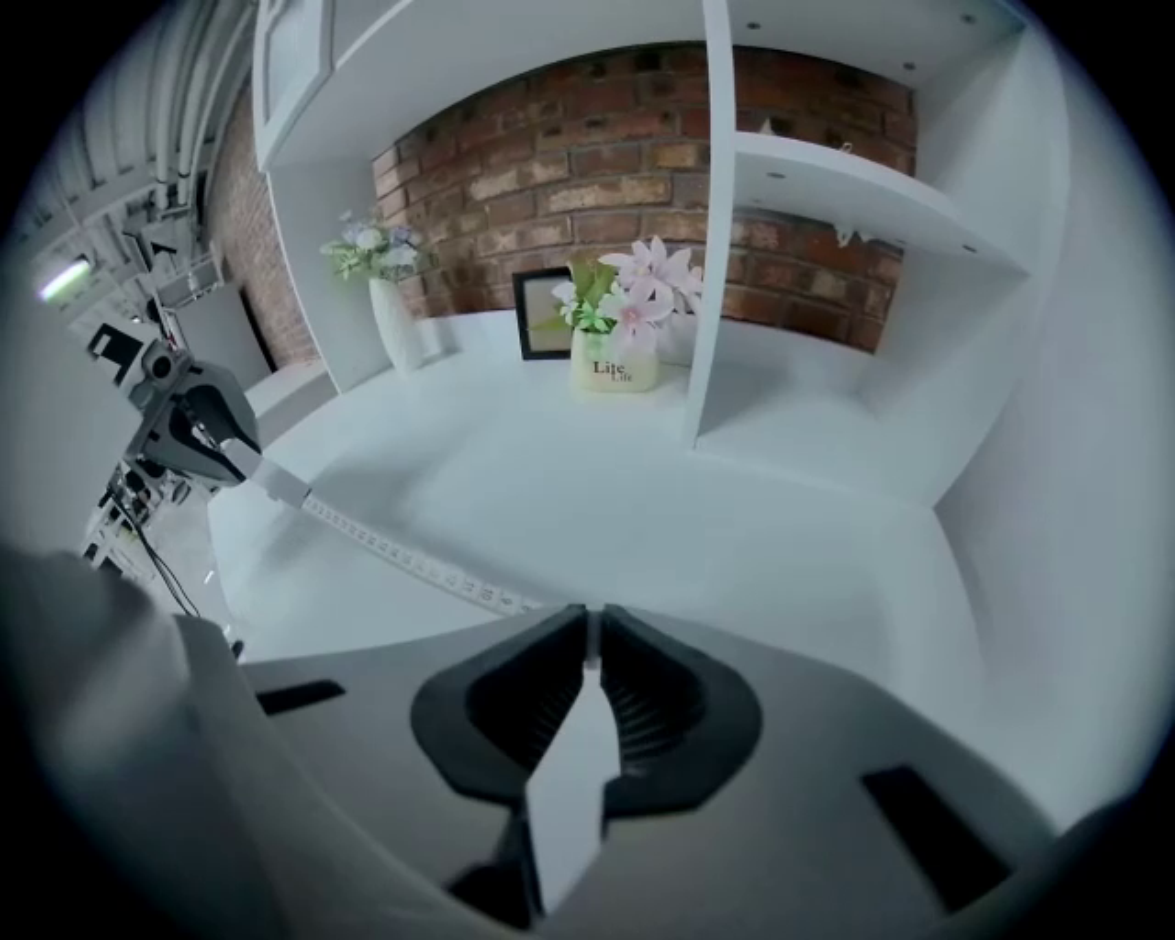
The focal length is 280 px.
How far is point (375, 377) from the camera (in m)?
0.513
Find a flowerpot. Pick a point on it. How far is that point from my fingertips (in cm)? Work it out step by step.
Where the fingertips would meet: pixel (577, 602), depth ≈ 10.7 cm
Flowerpot: pixel (597, 369), depth ≈ 33.9 cm
Forward = object depth − fingertip depth = 33.9 − 10.7 = 23.2 cm
Right of the fingertips ≈ 1.1 cm
Down from the fingertips ≈ -18.3 cm
Straight-line distance = √(forward² + right² + down²) = √(23.2² + 1.1² + (-18.3)²) = 29.6 cm
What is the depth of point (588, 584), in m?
0.169
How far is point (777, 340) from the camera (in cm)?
34.3
